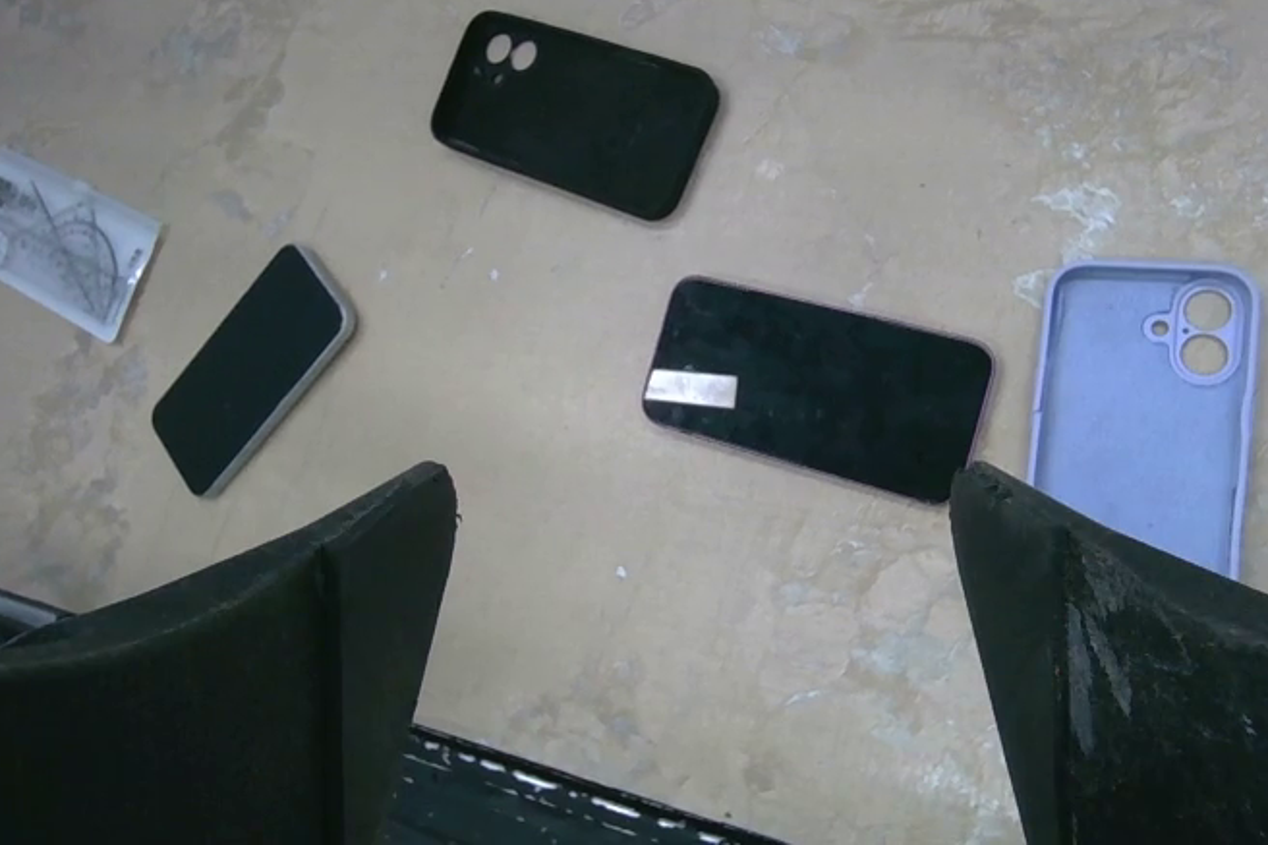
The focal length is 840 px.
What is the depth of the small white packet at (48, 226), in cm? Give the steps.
Physical size ≈ 8.2 cm
Edge pixels: (17, 289), (72, 179)
Size in the image = √((72 − 17)² + (289 − 179)²) = 123 px
Depth = focal length × physical size ÷ size in the image = 840 × 8.2 ÷ 123 = 56.0 cm
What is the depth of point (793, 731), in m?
0.36
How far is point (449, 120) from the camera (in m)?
0.45
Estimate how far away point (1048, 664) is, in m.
0.11
